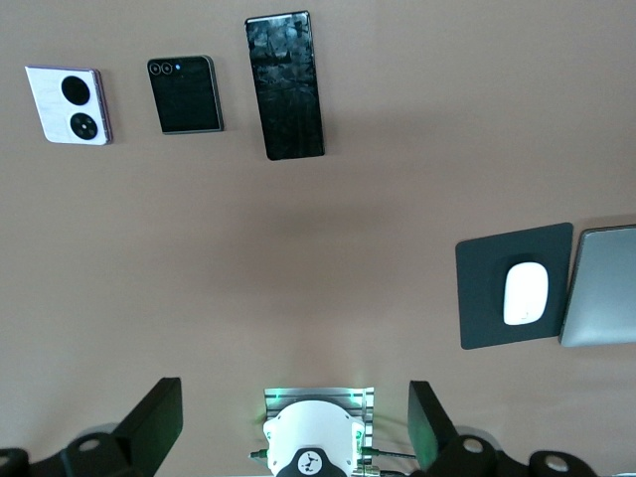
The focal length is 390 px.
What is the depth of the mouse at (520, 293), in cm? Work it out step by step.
Real span ≈ 6.2 cm
Opposite edges: (504, 293), (548, 293)
Span in the image = 548 - 504 = 44 px
Depth = focal length × real span / span in the image = 390 × 6.2 / 44 = 55.0 cm
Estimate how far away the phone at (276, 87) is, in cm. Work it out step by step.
Real span ≈ 7.1 cm
Opposite edges: (255, 90), (316, 82)
Span in the image = √((316 - 255)² + (90 - 82)²) = 62 px
Depth = focal length × real span / span in the image = 390 × 7.1 / 62 = 44.7 cm
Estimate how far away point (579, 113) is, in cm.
45.5
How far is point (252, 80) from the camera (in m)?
0.45
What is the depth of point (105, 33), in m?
0.42
